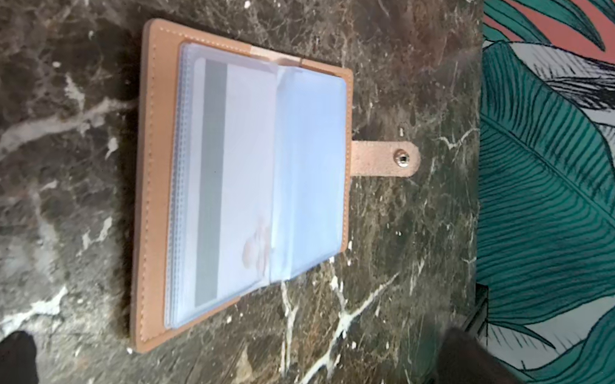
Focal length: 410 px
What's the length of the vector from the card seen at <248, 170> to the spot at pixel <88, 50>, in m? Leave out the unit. 0.080
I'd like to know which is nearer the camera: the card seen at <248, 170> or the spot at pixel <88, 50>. spot at pixel <88, 50>
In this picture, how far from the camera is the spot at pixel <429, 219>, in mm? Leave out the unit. 445
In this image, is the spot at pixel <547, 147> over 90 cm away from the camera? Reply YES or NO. NO
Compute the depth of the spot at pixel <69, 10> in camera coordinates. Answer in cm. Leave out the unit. 10.5
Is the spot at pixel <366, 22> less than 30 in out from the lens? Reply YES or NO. YES
